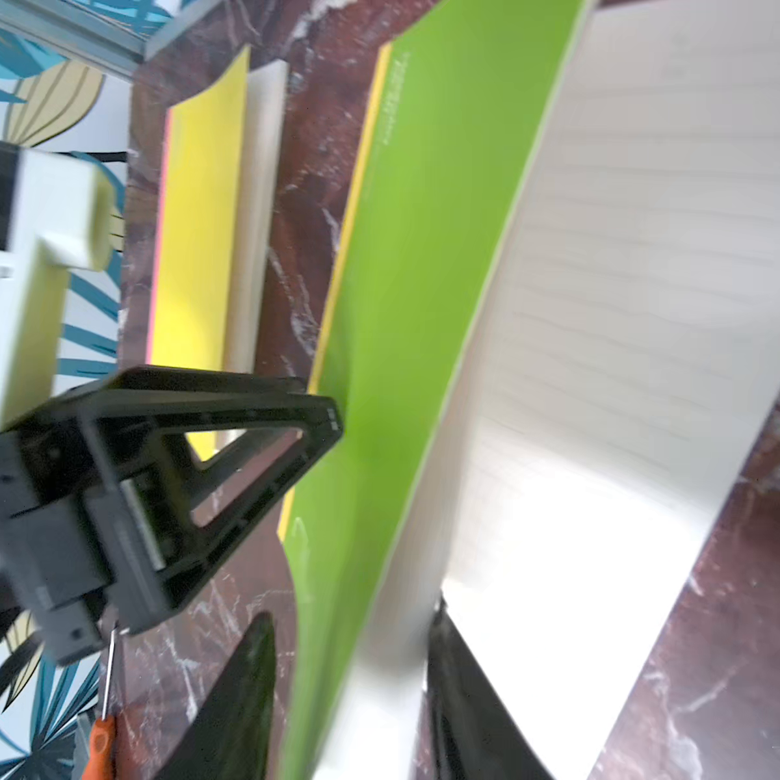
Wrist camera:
Pushing the yellow-covered notebook @ (200, 236) to the lined pages @ (680, 270) moves it, in depth from the camera, closer
As seen in the photo, from the gripper the lined pages @ (680, 270) is off to the right.
direction to move the yellow-covered notebook @ (200, 236) to reach the lined pages @ (680, 270), left or right: right
